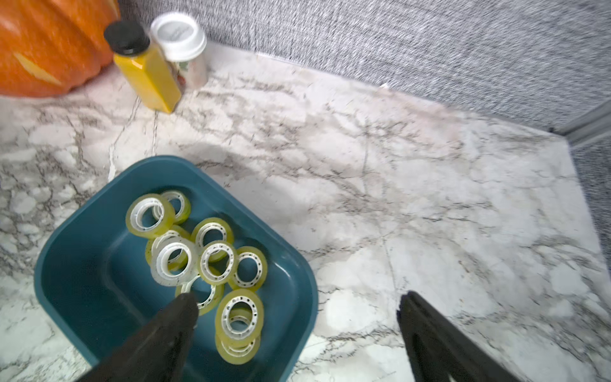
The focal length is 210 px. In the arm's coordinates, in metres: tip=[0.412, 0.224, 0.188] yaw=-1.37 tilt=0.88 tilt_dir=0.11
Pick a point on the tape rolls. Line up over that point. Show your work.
Tape rolls: pixel (218, 261)
Where the gripper would land: (283, 295)
Offset right in the image ≈ -0.082 m
Offset up in the image ≈ 0.036 m
Image right, in the arm's axes = (cos(yaw), sin(yaw)) = (cos(-1.37), sin(-1.37)) = (0.199, -0.980)
Image up, in the arm's axes = (-sin(yaw), cos(yaw)) = (0.980, 0.199)
Move = offset right × image right + offset up × image up = -0.082 × (0.199, -0.980) + 0.036 × (0.980, 0.199) = (0.019, 0.088) m
New position = tip + move = (0.412, 0.224) + (0.019, 0.088) = (0.431, 0.312) m
Length of the move = √(0.019² + 0.088²) = 0.090 m
Lined up before the move (within 0.02 m)? 0.090 ≥ 0.02, so no
